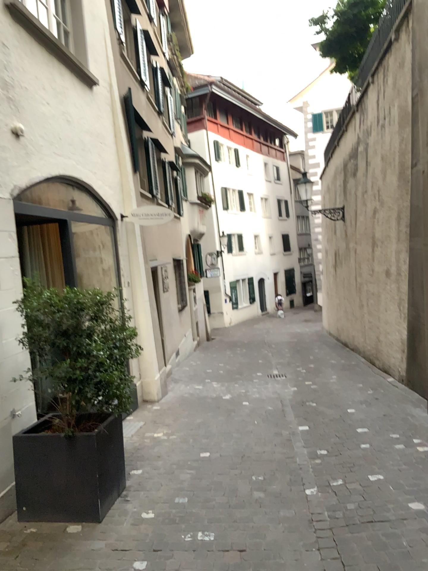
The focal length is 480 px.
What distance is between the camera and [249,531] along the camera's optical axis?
3.02 meters

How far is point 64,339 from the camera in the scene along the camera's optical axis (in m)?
3.36

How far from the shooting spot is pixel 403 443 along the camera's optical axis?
14.1 ft

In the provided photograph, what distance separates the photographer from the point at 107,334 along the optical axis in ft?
11.6

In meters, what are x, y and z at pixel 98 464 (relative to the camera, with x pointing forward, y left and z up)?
(3.40, 0.83, -1.28)

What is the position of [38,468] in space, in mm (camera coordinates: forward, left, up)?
(3309, 1224, -1276)

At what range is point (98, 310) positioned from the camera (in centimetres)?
360

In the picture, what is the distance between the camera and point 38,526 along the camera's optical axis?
3.24 meters

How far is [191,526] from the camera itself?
123 inches

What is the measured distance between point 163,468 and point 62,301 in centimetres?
179

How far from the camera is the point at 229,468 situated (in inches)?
160

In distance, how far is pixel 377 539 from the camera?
2785 mm

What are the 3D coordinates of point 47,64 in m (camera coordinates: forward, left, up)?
(4.72, 1.66, 2.16)

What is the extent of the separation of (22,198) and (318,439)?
11.5 ft

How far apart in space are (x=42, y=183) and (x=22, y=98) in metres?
0.73

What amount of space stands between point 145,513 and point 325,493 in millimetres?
1302
